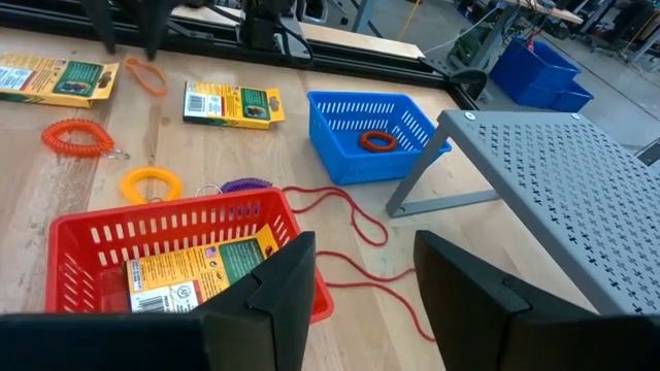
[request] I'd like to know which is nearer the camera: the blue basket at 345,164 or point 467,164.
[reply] blue basket at 345,164
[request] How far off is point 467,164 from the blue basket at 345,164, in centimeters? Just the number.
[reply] 24
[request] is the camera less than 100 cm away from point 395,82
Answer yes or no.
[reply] Yes
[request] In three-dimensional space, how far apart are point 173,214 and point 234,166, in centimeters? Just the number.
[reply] 12
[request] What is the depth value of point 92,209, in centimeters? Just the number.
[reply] 28
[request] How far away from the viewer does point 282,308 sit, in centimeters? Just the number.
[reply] 6
